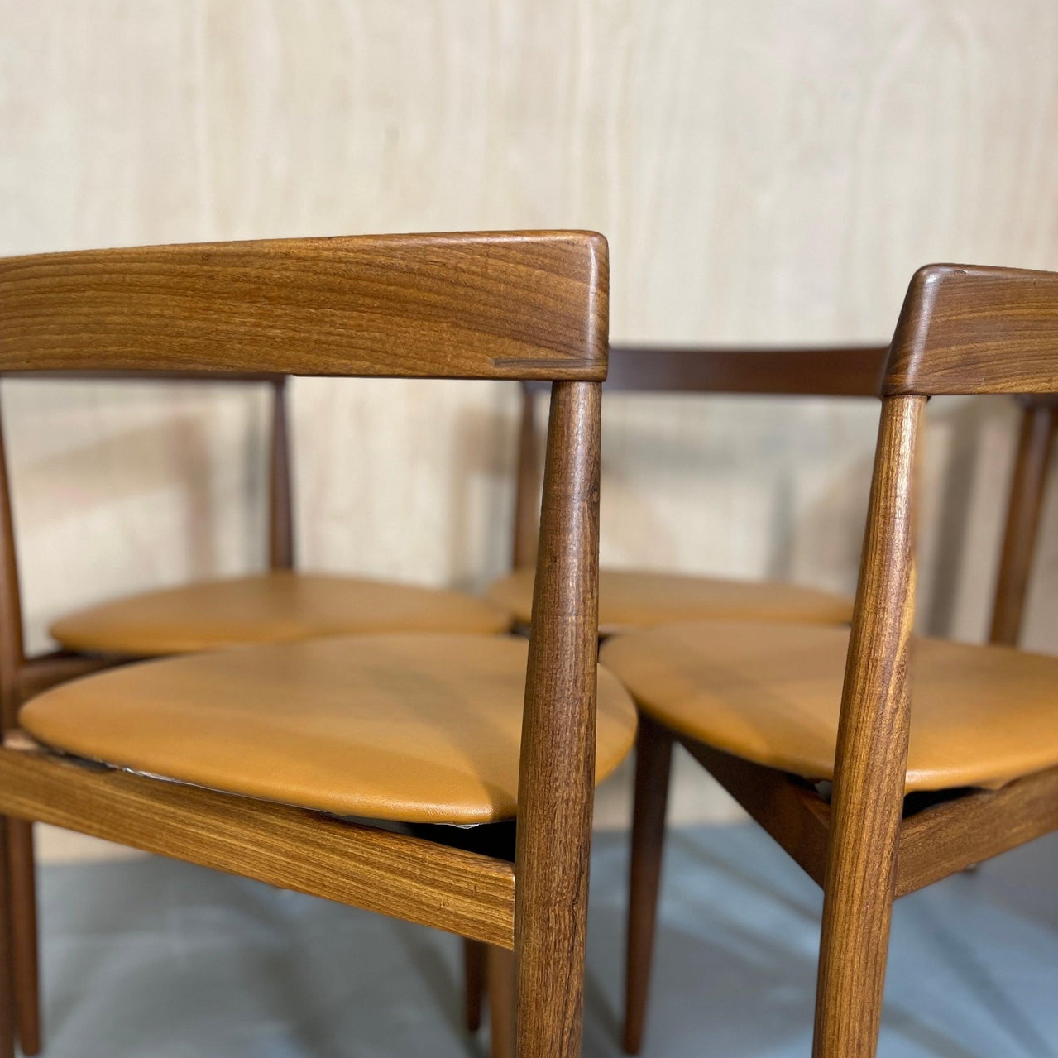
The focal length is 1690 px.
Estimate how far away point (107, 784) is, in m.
1.162
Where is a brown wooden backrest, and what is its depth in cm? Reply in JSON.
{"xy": [277, 308], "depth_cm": 93.0}
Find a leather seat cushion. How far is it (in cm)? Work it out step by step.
Location: (327, 721)
Edge pixels: (21, 717), (633, 731)
Size in pixels = √((633 - 21)² + (731 - 717)²) = 612 px
Actual size ≈ 41.2 cm
Distance = focal length · actual size / size in pixels = 1690 · 41.2 / 612 = 113.8 cm
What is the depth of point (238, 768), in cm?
105.8
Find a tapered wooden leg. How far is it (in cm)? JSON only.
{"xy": [553, 924], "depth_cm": 99.3}
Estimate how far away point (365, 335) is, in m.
0.915
